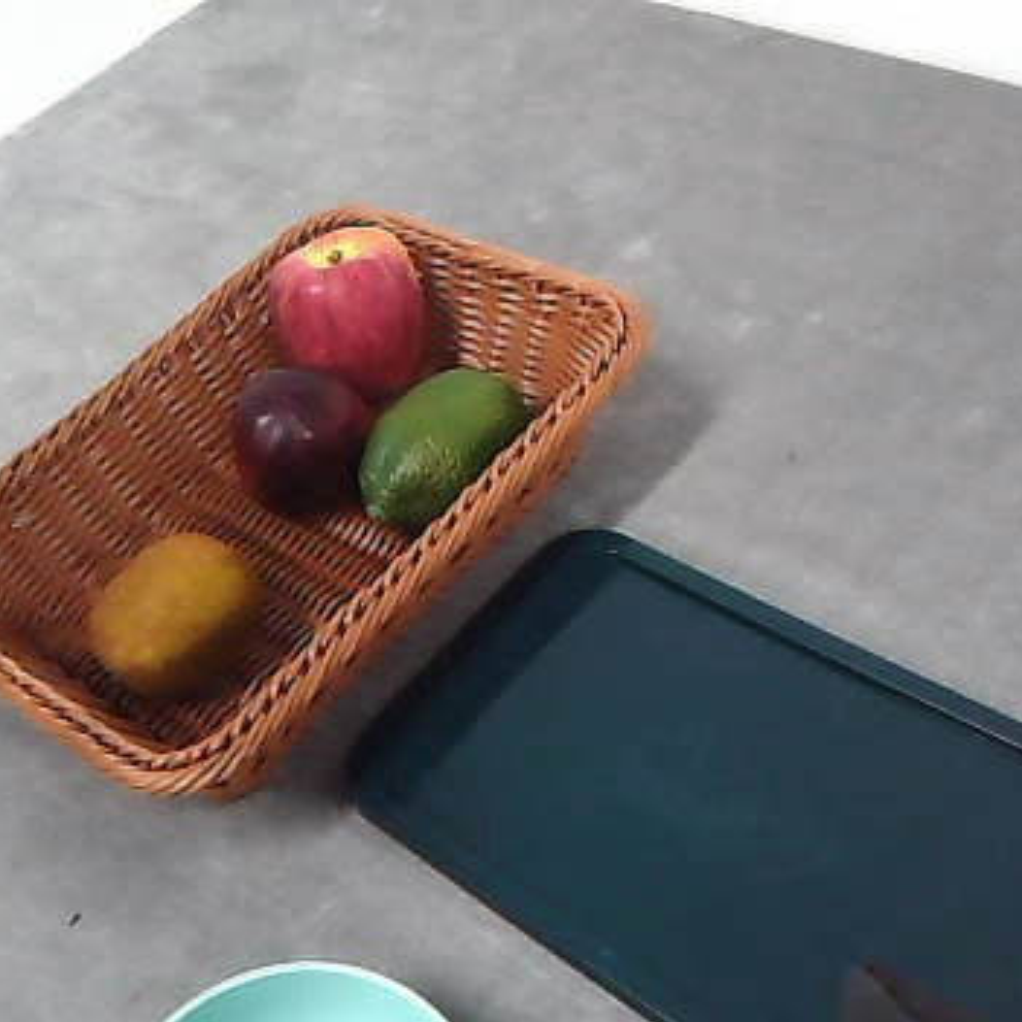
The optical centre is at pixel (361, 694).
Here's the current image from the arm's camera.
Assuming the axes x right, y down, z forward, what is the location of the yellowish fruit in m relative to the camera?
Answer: -0.071, -0.033, 0.504
